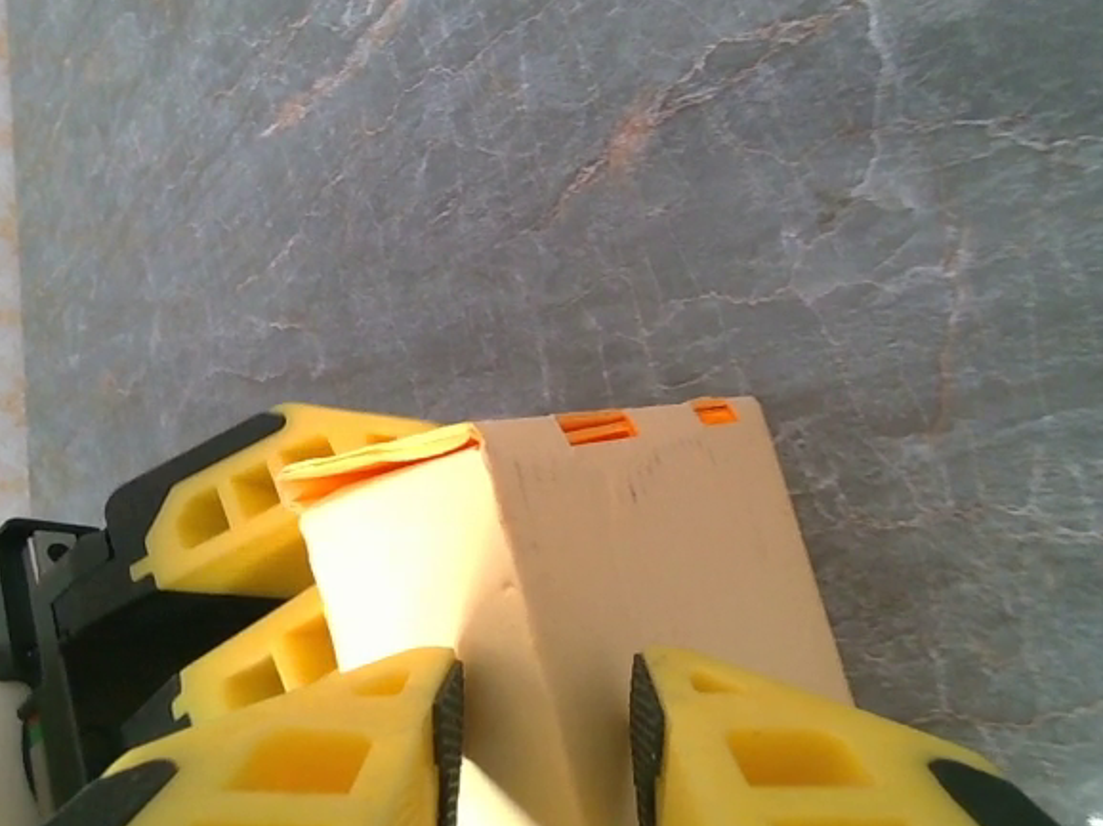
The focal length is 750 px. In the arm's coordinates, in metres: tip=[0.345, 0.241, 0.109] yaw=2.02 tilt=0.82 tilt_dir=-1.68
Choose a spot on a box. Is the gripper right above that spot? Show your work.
Box: pixel (638, 540)
Going straight down, the gripper lands at: (689, 613)
Error right in the image ~ -0.002 m
Error up in the image ~ 0.013 m
Image right, in the arm's axes = (cos(yaw), sin(yaw)) = (cos(2.02), sin(2.02)) = (-0.434, 0.901)
Image up, in the arm's axes = (-sin(yaw), cos(yaw)) = (-0.901, -0.434)
Move = error right * image right + error up * image up = -0.002 * (-0.434, 0.901) + 0.013 * (-0.901, -0.434) = (-0.011, -0.007) m
New position = tip + move = (0.345, 0.241) + (-0.011, -0.007) = (0.334, 0.234) m
Distance to move = sqrt((-0.011)**2 + (-0.007)**2) = 0.013 m
Lined up (within 0.02 m)? 0.013 < 0.02, so yes
